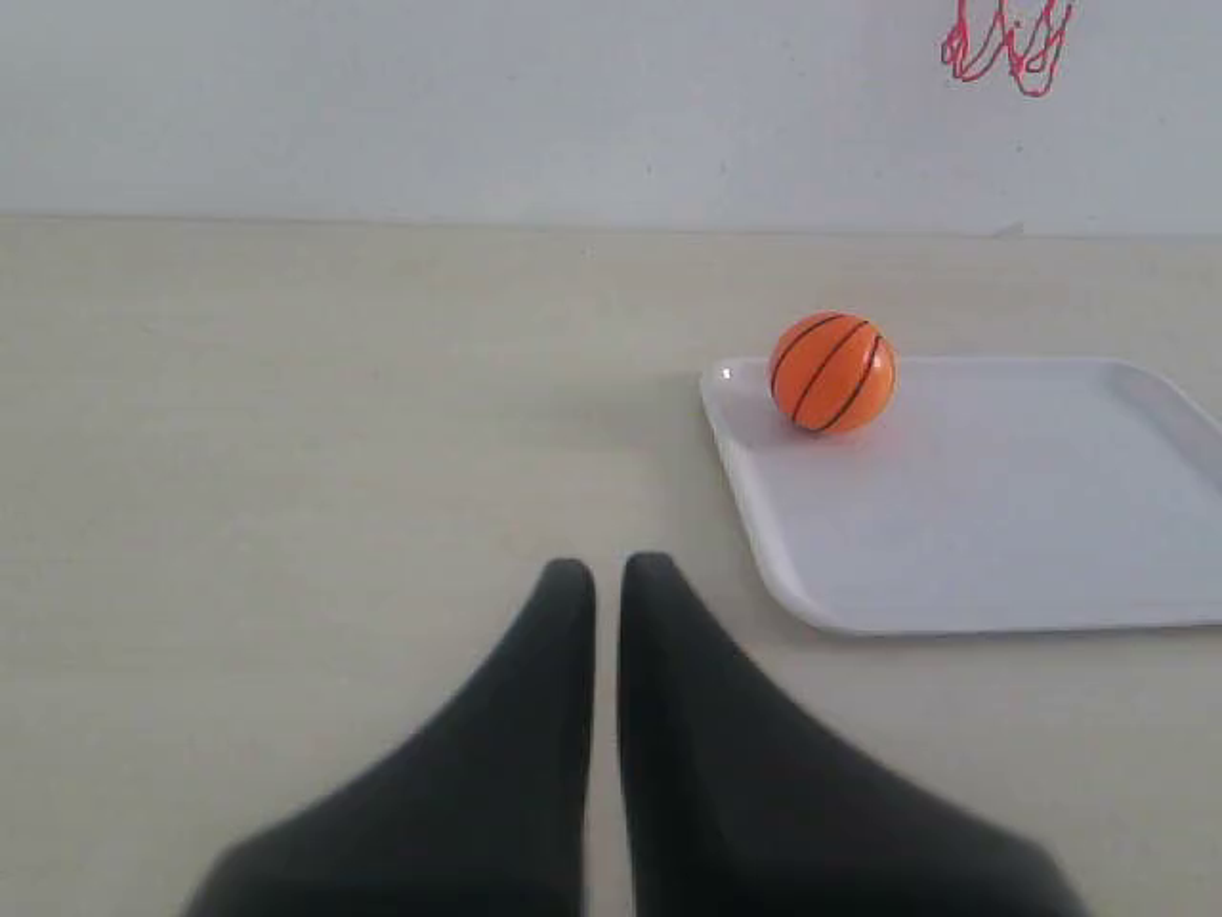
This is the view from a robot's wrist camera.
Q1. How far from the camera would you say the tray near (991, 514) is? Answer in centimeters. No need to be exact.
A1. Approximately 42cm

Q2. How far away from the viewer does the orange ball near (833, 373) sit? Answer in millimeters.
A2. Approximately 433mm

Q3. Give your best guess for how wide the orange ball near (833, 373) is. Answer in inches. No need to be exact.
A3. Approximately 2in

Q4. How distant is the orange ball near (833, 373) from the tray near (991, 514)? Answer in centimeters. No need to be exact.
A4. Approximately 9cm

